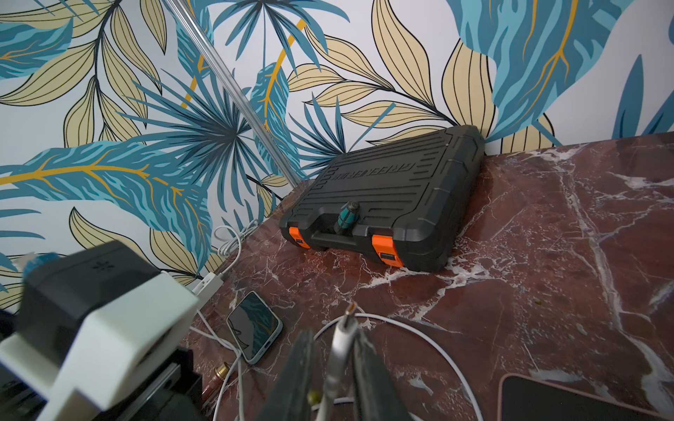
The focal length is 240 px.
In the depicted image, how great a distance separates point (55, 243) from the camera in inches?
21.51

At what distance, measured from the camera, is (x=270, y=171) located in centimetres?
91.7

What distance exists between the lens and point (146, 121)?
65.8 centimetres

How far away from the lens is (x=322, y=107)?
65.4cm

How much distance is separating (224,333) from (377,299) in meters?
0.33

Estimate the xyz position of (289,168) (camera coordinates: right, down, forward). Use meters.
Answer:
(-0.166, -0.141, 0.932)

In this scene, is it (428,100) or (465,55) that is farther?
(428,100)

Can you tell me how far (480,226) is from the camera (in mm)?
349

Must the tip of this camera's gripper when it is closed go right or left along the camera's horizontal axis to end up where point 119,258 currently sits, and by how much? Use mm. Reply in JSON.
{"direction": "left", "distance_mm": 86}

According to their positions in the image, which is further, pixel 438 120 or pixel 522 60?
pixel 438 120

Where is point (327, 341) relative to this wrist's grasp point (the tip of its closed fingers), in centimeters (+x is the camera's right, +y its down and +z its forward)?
(-0.6, 12.9, 24.3)

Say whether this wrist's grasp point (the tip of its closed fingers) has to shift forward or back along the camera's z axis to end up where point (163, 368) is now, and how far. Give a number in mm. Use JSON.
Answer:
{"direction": "forward", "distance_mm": 46}

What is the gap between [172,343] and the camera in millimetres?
103

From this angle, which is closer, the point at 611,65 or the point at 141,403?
the point at 141,403

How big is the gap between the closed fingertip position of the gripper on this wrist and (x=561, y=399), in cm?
21.8

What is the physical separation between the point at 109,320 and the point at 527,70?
531 millimetres

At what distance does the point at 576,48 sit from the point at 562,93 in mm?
56

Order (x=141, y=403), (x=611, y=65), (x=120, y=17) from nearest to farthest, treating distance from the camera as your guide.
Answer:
(x=141, y=403) < (x=611, y=65) < (x=120, y=17)

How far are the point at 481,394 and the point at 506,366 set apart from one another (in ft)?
0.11

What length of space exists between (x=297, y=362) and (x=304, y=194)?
0.52m

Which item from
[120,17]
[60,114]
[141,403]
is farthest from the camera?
[120,17]

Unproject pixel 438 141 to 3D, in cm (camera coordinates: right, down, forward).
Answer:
(19.6, -11.3, 43.3)

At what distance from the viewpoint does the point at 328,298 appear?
15.76 inches

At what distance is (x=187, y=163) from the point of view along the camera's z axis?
28.54 inches

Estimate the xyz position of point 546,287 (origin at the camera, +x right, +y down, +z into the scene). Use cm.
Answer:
(22.8, 8.0, 25.1)

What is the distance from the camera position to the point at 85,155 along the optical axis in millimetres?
576

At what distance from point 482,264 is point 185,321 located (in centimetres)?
32.9
